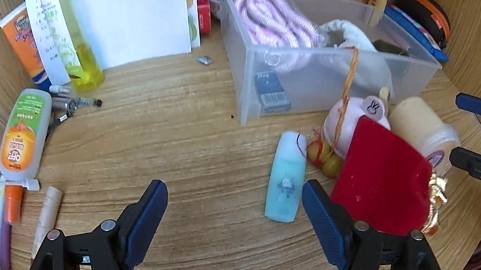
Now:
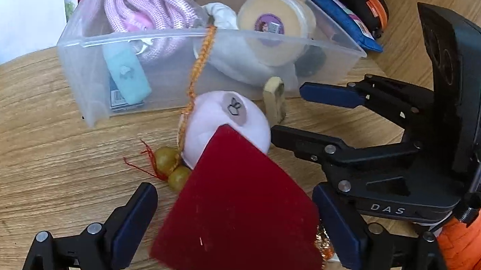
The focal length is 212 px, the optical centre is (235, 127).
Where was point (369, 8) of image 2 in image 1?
[433, 20]
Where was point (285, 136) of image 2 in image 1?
moved
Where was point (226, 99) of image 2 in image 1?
[365, 102]
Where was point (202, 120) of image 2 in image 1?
[350, 118]
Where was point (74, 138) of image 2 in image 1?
[226, 134]
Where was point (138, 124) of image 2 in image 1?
[286, 123]
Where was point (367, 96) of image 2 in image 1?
moved
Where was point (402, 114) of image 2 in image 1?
moved
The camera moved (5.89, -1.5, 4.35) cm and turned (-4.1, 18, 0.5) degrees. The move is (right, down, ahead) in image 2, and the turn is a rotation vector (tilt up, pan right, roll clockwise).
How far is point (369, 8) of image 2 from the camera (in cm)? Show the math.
In image 1: (433, 20)
Lens distortion: too large to triangulate
Depth by eye ≈ 29.9 cm
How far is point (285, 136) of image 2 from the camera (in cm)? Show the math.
In image 1: it moved, so can't triangulate
Depth by eye ≈ 14.0 cm
